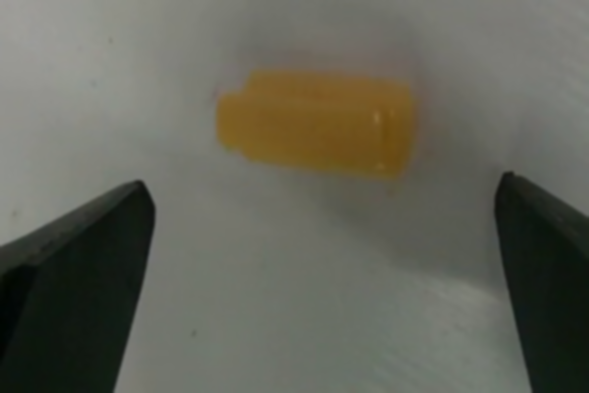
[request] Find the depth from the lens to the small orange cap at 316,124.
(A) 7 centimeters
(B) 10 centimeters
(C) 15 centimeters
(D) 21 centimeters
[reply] C
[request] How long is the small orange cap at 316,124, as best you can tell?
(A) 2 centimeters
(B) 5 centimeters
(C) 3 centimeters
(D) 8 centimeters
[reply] B
